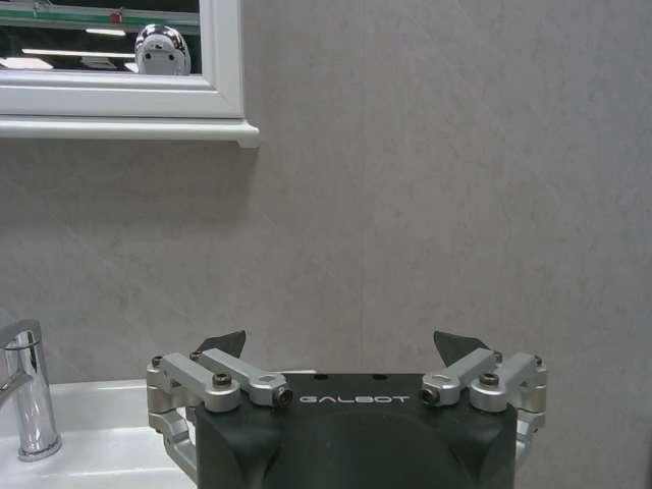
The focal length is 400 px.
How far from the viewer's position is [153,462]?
54.5 cm

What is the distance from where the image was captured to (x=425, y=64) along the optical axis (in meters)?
0.622

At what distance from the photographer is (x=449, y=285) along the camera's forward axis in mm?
678

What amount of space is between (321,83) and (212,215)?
10.38 inches

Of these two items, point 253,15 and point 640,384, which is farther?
point 640,384

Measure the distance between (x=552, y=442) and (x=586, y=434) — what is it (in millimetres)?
71

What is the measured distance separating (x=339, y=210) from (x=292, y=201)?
7.6cm

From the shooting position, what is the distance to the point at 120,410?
0.605 m

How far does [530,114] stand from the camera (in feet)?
2.147

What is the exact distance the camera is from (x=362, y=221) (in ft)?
2.109

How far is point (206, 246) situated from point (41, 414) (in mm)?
321

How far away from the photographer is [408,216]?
652 mm

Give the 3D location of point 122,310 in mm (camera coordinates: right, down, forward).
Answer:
(-306, 99, 610)

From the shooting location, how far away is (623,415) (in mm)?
759

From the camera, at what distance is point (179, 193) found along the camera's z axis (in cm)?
59.8

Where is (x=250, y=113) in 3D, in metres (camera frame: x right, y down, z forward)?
(-0.106, -0.201, 0.598)

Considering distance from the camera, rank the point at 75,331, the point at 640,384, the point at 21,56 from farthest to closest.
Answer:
1. the point at 640,384
2. the point at 75,331
3. the point at 21,56

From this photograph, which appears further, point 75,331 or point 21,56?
point 75,331

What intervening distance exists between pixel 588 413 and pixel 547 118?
0.559 metres

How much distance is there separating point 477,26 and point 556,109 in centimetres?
19.3

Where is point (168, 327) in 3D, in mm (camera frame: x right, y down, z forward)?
(-239, 129, 623)

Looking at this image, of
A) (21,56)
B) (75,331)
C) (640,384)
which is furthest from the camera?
(640,384)
